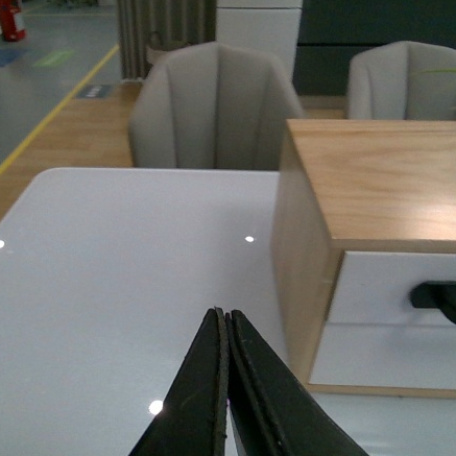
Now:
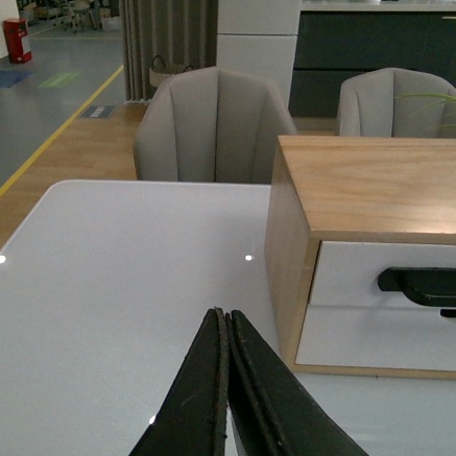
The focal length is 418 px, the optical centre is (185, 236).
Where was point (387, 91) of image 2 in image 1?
[401, 67]
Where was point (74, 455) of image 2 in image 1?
out of view
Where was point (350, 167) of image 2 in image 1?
[372, 157]
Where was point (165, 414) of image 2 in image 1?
on the gripper
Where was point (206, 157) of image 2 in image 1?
[205, 140]
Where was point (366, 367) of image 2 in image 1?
[389, 387]
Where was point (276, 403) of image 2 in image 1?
on the gripper
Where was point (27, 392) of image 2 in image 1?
[4, 417]
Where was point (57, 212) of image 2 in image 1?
[45, 204]
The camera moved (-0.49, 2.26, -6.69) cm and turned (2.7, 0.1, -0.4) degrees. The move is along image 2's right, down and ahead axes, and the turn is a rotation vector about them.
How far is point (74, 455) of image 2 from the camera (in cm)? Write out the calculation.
Match in image 1: out of view, so can't triangulate
Estimated depth ≈ 42.2 cm
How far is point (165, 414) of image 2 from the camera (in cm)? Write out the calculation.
Match in image 1: it moves with the camera, so can't triangulate
Estimated depth ≈ 6.6 cm
